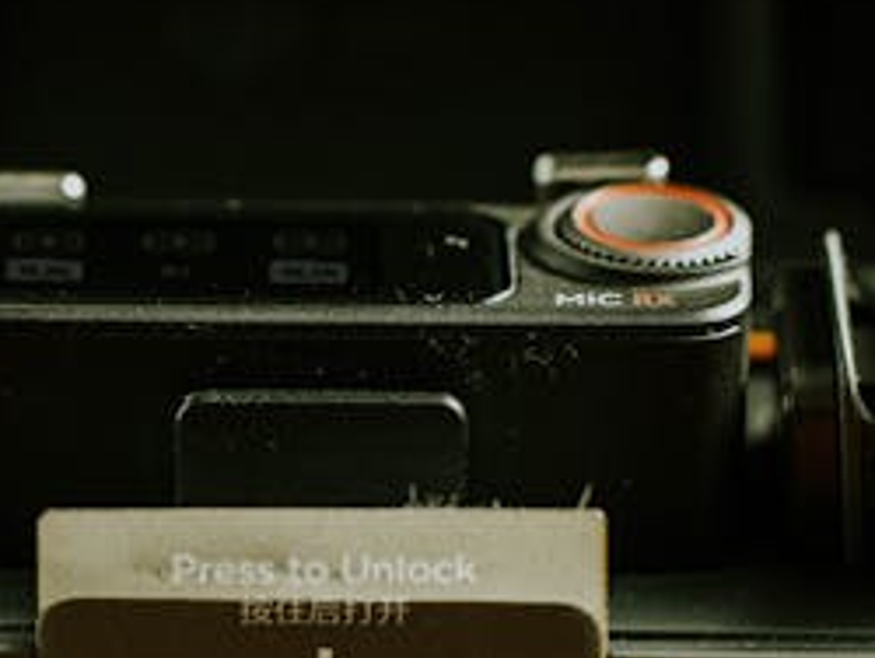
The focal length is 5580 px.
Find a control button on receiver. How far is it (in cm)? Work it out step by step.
Pixel: (652, 229)
Edges: (547, 222), (750, 236)
Apparent size = sqrt((750 - 547)^2 + (236 - 222)^2) = 203 px
Physical size: about 1.3 cm
Distance = focal length * physical size / apparent size = 5580 * 1.3 / 203 = 35.7 cm
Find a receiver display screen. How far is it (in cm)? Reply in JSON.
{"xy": [211, 257], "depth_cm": 35.7}
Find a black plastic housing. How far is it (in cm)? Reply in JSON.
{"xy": [484, 355], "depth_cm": 35.0}
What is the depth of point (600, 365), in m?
0.35
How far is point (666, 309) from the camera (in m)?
0.35
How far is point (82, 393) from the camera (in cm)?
35.2
